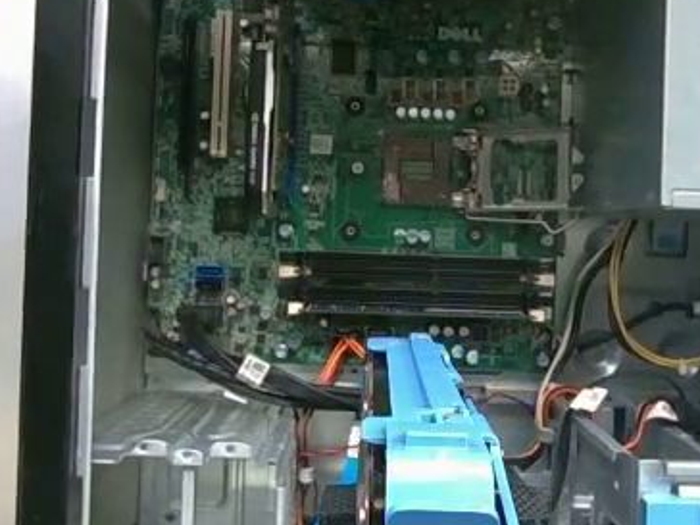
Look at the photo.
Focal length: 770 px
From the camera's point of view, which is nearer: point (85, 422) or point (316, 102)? point (85, 422)
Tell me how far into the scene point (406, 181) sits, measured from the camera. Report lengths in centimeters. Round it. 45
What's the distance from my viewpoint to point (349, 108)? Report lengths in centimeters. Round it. 45
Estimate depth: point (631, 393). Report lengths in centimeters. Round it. 46
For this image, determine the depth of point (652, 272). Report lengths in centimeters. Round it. 46
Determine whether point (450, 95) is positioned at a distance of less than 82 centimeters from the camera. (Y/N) Y
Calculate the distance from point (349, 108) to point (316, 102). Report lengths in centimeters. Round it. 2
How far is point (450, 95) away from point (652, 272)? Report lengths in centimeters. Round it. 17
